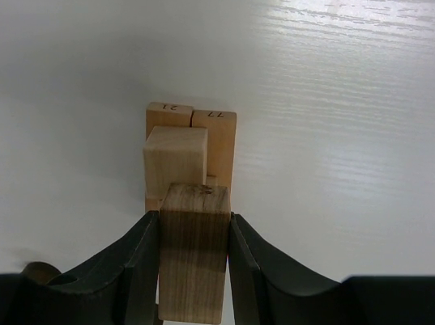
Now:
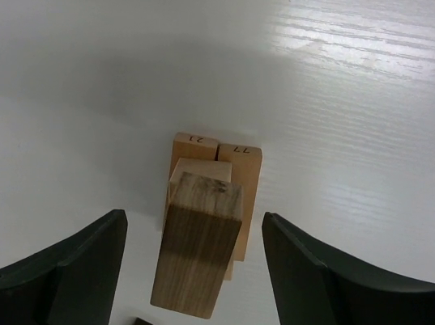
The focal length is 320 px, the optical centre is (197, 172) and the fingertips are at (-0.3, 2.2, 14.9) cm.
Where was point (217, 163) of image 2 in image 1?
[192, 129]
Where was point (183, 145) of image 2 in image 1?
[156, 113]
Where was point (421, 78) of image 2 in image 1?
[389, 20]
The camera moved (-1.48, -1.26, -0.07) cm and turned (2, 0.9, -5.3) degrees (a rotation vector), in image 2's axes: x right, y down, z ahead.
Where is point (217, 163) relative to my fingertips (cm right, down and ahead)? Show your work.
Same point in image 1: (192, 129)
Lens distortion: small
With the camera's turn undone = (192, 129) rotated by (-2, -0.9, 5.3) degrees = (190, 140)
Shift in x = 190 - 217 = -27 px
Pixels from centre = 190 - 197 = -7 px
Depth = (focal length * move right - pixels from centre * move ahead) / shift = (320 * (-1.48) - (-7) * (-0.07)) / (-27) = (-473.6 - 0.49) / (-27) = -474.09 / (-27) = 17.6 cm
Right of the camera = (x - centre x) * depth / focal length = (217 - 197) * 17.6 / 320 = 1.1 cm
Down from the camera = (y - centre y) * depth / focal length = (163 - 172) * 17.6 / 320 = -0.5 cm
From the fingertips = (right, down, depth) - fingertips = (1.1, -0.5, 17.6) - (-0.3, 2.2, 14.9) = (1.4, -2.7, 2.7) cm
Is that point where the fingertips would close? no
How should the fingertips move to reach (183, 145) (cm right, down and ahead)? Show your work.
Same point in image 1: (156, 113)
Lens distortion: small
With the camera's turn undone = (156, 113) rotated by (-2, -0.9, 5.3) degrees = (156, 121)
Shift in x = 156 - 183 = -27 px
Pixels from centre = 156 - 197 = -41 px
Depth = (focal length * move right - pixels from centre * move ahead) / shift = (320 * (-1.48) - (-41) * (-0.07)) / (-27) = (-473.6 - 2.87) / (-27) = -476.47 / (-27) = 17.6 cm
Right of the camera = (x - centre x) * depth / focal length = (183 - 197) * 17.6 / 320 = -0.8 cm
Down from the camera = (y - centre y) * depth / focal length = (145 - 172) * 17.6 / 320 = -1.5 cm
From the fingertips = (right, down, depth) - fingertips = (-0.8, -1.5, 17.6) - (-0.3, 2.2, 14.9) = (-0.5, -3.7, 2.7) cm
Is that point where the fingertips would close? no
